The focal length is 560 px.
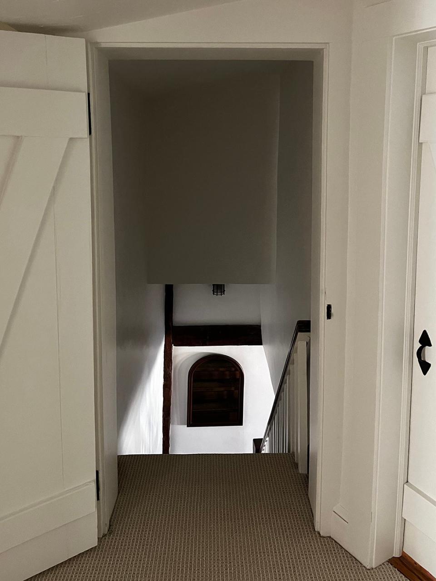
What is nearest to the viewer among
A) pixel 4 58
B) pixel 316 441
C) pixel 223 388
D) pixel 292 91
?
pixel 4 58

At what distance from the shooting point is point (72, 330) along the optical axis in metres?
2.25

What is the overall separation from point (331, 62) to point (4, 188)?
4.45 feet

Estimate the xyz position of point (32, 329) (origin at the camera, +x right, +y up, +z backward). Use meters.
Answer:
(-0.71, -0.15, -2.14)

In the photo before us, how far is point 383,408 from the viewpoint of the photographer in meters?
2.22

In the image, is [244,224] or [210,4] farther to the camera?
[244,224]

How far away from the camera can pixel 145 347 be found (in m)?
5.07

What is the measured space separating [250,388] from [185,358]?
3.05 feet

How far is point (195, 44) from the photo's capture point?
223 cm

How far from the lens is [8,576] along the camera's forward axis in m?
2.17

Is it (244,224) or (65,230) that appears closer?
(65,230)

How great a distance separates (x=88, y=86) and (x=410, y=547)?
90.3 inches

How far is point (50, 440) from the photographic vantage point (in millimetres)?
2236

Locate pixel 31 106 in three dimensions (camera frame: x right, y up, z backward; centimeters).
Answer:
(-68, 67, -203)

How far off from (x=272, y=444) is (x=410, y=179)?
9.71 feet

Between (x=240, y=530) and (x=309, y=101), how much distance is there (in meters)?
2.40

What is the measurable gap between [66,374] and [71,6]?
136 centimetres

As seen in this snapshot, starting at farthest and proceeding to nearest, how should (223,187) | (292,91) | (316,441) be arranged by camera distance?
(223,187) > (292,91) > (316,441)

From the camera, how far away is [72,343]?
7.41 ft

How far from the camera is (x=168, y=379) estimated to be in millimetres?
6723

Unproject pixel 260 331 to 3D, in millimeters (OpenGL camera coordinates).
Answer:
(532, -520, -7051)

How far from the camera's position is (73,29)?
85.1 inches

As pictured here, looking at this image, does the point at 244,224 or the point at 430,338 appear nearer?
the point at 430,338
